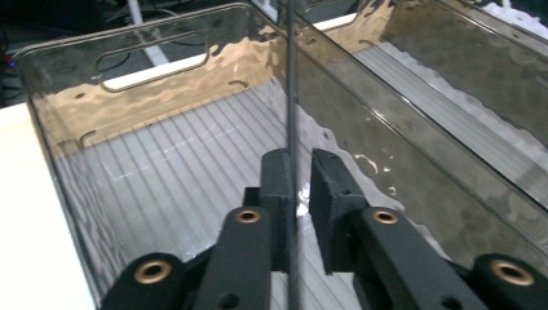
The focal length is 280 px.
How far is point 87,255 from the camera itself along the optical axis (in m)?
0.100

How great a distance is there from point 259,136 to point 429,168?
0.433 feet

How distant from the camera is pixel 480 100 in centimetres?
28.6

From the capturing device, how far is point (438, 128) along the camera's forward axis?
159 mm

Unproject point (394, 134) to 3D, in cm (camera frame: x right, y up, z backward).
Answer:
(6.7, 1.1, -15.6)

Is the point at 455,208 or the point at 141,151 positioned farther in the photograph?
the point at 141,151

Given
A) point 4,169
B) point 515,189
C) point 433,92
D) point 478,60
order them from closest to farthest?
point 515,189 < point 4,169 < point 478,60 < point 433,92

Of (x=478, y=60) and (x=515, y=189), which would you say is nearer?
(x=515, y=189)

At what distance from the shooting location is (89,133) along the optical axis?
213 millimetres

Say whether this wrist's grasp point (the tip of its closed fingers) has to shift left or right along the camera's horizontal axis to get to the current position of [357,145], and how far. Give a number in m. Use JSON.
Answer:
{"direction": "right", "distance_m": 0.045}

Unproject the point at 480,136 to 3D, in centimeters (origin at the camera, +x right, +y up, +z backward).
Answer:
(19.9, 1.8, -26.8)

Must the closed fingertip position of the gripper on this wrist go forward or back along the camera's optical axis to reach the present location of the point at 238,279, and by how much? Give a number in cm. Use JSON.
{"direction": "back", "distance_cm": 6.2}

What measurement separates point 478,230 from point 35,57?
0.260 m

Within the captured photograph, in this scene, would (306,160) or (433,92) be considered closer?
(306,160)

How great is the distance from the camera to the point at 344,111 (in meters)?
0.181

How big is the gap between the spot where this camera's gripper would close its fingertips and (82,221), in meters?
0.091

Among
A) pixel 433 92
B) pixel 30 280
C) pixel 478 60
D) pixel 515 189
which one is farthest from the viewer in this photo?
pixel 433 92

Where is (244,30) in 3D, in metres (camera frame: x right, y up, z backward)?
(-0.024, 0.103, -0.231)

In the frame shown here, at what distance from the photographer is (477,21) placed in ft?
0.859

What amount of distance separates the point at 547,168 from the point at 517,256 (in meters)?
0.189

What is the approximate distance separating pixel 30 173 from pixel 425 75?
376 mm

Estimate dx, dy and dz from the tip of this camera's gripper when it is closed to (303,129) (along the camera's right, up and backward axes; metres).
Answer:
(0.014, 0.028, -0.114)

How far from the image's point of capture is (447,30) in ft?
0.928

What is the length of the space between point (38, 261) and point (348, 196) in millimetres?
190

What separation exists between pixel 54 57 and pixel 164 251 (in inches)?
5.35

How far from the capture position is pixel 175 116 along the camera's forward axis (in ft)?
0.781

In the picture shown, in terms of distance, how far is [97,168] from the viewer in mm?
202
